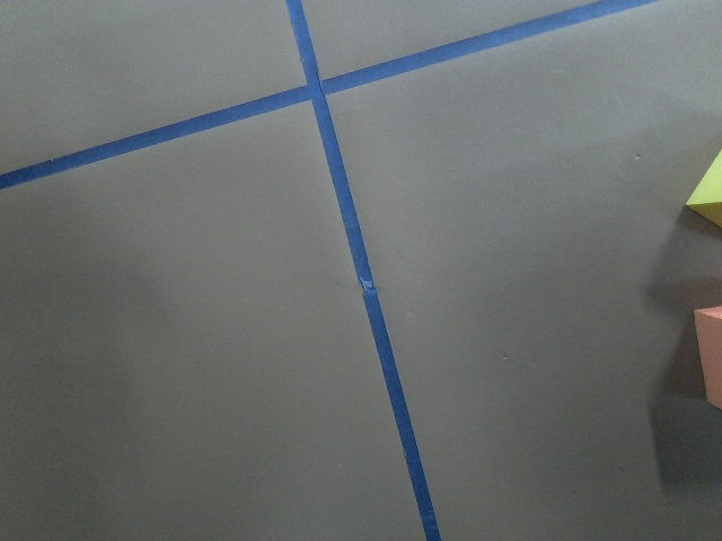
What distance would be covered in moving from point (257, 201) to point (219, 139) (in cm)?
4.8

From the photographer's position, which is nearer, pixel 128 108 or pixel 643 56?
pixel 643 56

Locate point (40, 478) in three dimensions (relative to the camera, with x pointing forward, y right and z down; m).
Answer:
(0.373, -0.230, 0.147)

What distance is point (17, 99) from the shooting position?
35.7 cm

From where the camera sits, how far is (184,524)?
14.52 inches

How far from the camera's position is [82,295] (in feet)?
1.190

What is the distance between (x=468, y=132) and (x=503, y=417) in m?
0.189

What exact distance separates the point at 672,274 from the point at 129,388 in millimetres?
371

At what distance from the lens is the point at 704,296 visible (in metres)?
0.336

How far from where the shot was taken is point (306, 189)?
0.348 m

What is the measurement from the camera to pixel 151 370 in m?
0.363

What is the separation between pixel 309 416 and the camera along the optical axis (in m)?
0.358

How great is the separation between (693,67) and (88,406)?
459 mm

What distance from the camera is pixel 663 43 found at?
0.327m

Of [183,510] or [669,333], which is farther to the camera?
[183,510]

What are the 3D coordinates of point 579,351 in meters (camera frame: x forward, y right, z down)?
(0.343, 0.142, 0.051)

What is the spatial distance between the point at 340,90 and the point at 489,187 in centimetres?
11.6

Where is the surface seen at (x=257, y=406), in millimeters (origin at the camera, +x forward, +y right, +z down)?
(360, -71, 91)

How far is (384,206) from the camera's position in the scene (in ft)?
1.135

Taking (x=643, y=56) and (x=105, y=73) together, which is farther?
(x=105, y=73)

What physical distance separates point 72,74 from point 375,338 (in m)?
0.271
